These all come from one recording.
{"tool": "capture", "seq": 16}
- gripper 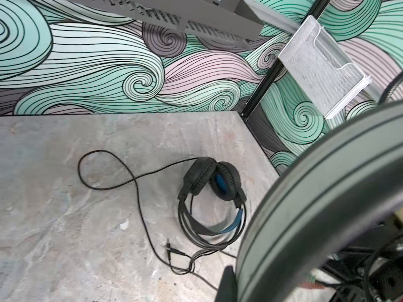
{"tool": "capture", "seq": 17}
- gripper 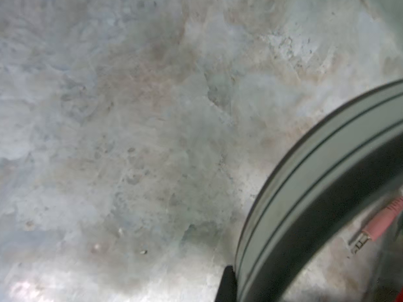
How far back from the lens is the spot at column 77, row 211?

10.2 cm

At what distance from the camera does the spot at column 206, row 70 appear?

10.5 cm

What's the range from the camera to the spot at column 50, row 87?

9.8 cm

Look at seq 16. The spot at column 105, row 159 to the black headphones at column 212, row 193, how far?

28.7 cm

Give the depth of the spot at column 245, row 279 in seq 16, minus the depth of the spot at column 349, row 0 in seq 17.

-4.5 cm

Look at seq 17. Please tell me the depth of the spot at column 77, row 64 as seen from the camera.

9.8 cm

